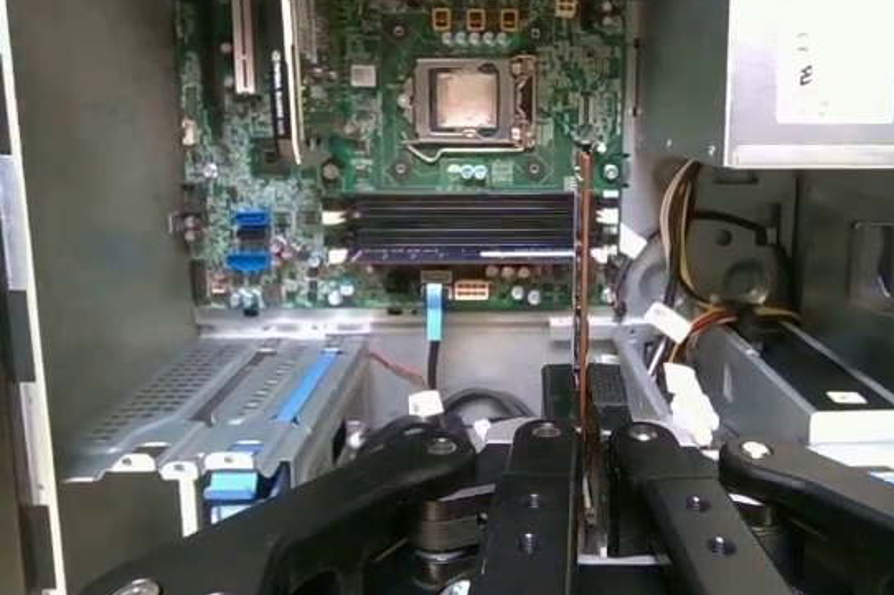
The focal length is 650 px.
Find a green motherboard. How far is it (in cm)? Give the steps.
Pixel: (456, 35)
Edge pixels: (180, 83), (622, 80)
Size in pixels = sqrt((622 - 180)^2 + (83 - 80)^2) = 442 px
Physical size ≈ 24.3 cm
Distance from the camera = focal length * physical size / size in pixels = 650 * 24.3 / 442 = 35.7 cm
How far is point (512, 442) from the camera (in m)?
0.119
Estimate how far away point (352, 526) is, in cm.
9.6
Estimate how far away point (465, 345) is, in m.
0.400
